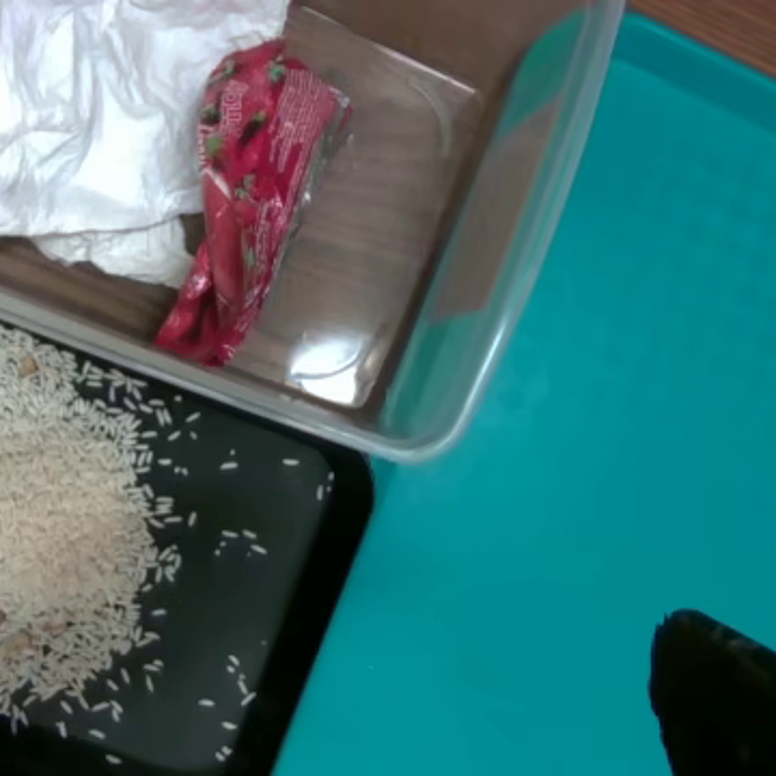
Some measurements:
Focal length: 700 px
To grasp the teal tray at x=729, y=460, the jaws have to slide right.
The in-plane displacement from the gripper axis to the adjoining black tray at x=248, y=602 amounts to 3 cm to the left and 14 cm down.
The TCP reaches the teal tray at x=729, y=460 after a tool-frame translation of 19 cm to the right, 10 cm down and 21 cm forward.
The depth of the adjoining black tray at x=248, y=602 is 30 cm.
